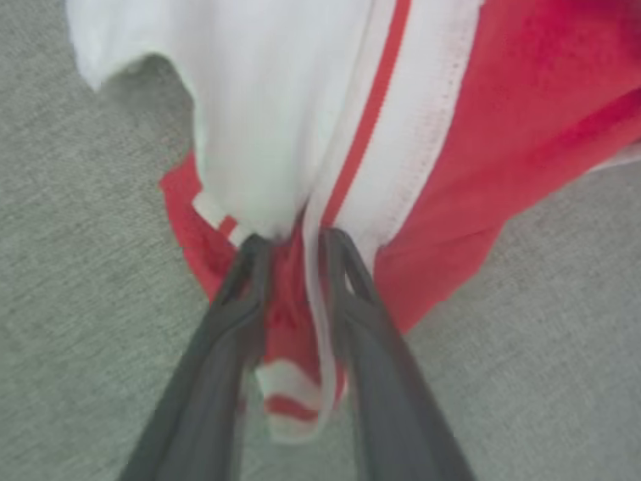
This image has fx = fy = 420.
Depth-wise, the spot at (69, 339) exceeds the spot at (277, 16) by 0.02m.
Depth-wise, the spot at (509, 250) exceeds the spot at (516, 6) by 0.02m.
The distance from the spot at (346, 219) to the spot at (184, 148) is 0.05m.
Looking through the camera, the spot at (346, 219) is about 0.10m away.
The camera is separated from the spot at (548, 114) by 0.10m.
Relative to the camera, the spot at (184, 148) sits at a depth of 0.11m.
